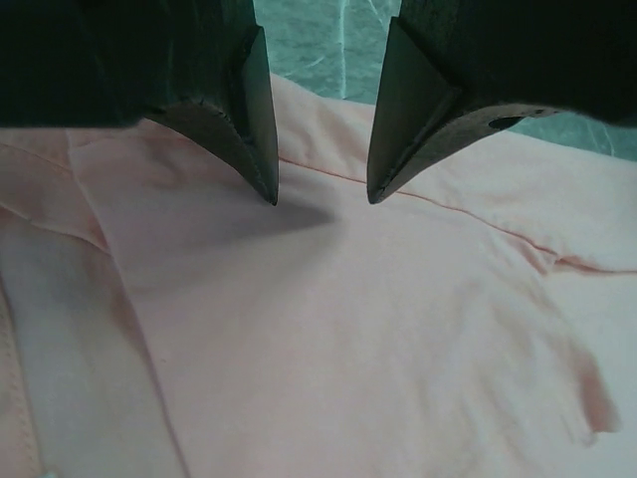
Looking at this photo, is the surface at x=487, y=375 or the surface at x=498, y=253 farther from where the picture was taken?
I think the surface at x=498, y=253.
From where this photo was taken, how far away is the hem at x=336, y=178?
Maybe 178 mm.
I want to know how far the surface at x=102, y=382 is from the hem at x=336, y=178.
120 mm or so.
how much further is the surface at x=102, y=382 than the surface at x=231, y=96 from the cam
42 mm, approximately.
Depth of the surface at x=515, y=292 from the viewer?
I'd say 204 mm.
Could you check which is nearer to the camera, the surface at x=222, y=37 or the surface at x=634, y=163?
The surface at x=222, y=37 is in front.
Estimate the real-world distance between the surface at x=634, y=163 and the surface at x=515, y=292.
I'd say 268 mm.
